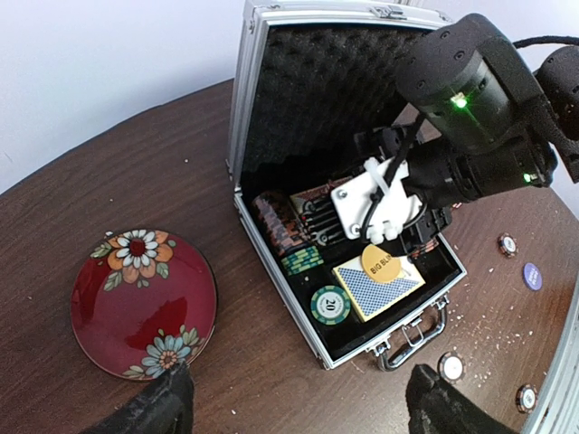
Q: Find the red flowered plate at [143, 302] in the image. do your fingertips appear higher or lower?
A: The fingertips are lower in the image.
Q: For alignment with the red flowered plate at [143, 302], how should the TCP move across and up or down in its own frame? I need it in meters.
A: It's 0.157 m left and 0.095 m down in the gripper's frame.
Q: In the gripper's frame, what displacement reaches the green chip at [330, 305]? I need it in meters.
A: In the end effector's own frame, reaching the green chip at [330, 305] takes a move of 0.030 m right, 0.108 m down and 0.175 m forward.
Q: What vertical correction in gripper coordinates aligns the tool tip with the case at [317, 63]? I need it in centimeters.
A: The TCP, moving up or down in the end effector's frame to center on the case at [317, 63], needs to go 11.4 cm up.
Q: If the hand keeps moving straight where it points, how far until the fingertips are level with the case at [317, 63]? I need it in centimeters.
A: The case at [317, 63] is 18.9 cm ahead.
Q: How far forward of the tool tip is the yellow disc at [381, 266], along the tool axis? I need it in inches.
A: About 8.2 in.
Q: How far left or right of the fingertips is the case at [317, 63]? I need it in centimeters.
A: Roughly 1.3 cm right for the case at [317, 63].
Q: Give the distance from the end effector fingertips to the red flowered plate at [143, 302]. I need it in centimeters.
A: About 23.9 cm.
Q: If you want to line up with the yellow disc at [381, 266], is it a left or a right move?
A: From what I can see, right.
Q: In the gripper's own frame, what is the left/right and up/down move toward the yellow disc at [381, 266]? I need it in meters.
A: Aligning the claw with the yellow disc at [381, 266] in the tool frame takes 0.086 m right and 0.082 m down.
